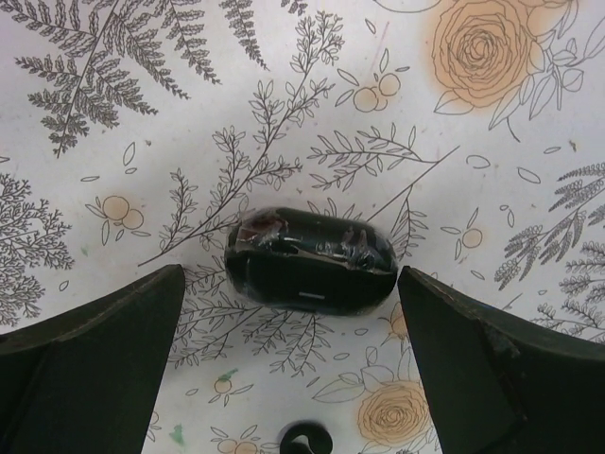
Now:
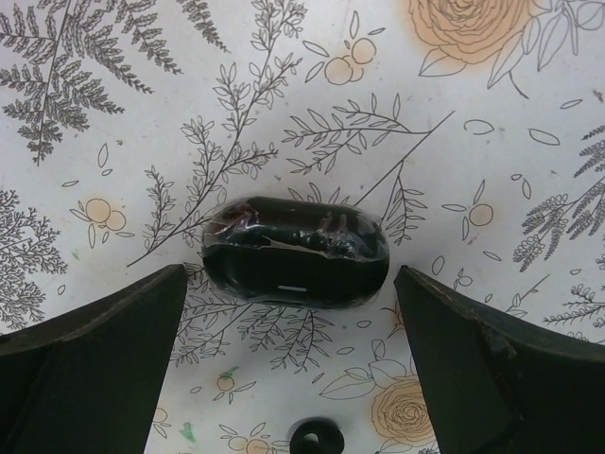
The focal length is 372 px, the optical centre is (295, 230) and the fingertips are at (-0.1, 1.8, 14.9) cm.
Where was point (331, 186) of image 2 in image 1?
[347, 203]
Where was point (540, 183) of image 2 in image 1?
[522, 214]
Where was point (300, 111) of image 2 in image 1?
[327, 131]
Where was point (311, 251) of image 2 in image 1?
[334, 261]
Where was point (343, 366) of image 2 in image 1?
[338, 371]
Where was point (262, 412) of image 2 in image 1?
[255, 415]
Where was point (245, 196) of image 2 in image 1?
[269, 205]
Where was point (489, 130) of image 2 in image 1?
[486, 166]
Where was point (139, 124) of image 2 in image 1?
[171, 127]
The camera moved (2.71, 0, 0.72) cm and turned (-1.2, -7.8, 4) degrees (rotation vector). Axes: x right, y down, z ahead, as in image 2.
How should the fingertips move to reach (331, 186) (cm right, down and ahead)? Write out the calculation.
Match in image 1: (347, 203)
Lens distortion: small
Without the rotation = (347, 203) rotated by (1.2, 7.8, -4) degrees = (398, 189)
Shift in x = 398 − 331 = 67 px
Pixels from centre = 398 − 295 = 103 px
Depth = (focal length × move right − pixels from centre × move ahead) / shift = (372 × 2.71 − 103 × 0.72) / 67 = (1008.12 − 74.16) / 67 = 933.96 / 67 = 13.9 cm
Right of the camera = (x − centre x) × depth / focal length = (331 − 295) × 13.9 / 372 = 1.3 cm
Down from the camera = (y − centre y) × depth / focal length = (186 − 230) × 13.9 / 372 = -1.6 cm
From the fingertips = (right, down, depth) − fingertips = (1.3, -1.6, 13.9) − (-0.1, 1.8, 14.9) = (1.4, -3.4, -1.0) cm
Between the fingers? no
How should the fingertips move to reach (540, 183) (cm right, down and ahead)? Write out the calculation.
Match in image 1: (522, 214)
Lens distortion: small
Without the rotation = (522, 214) rotated by (1.2, 7.8, -4) degrees = (597, 185)
Shift in x = 597 − 540 = 57 px
Pixels from centre = 597 − 295 = 302 px
Depth = (focal length × move right − pixels from centre × move ahead) / shift = (372 × 2.71 − 302 × 0.72) / 57 = (1008.12 − 217.44) / 57 = 790.68 / 57 = 13.9 cm
Right of the camera ≈ 9.3 cm
Down from the camera ≈ -1.8 cm
From the fingertips = (right, down, depth) − fingertips = (9.3, -1.8, 13.9) − (-0.1, 1.8, 14.9) = (9.4, -3.6, -1.0) cm
Between the fingers? no
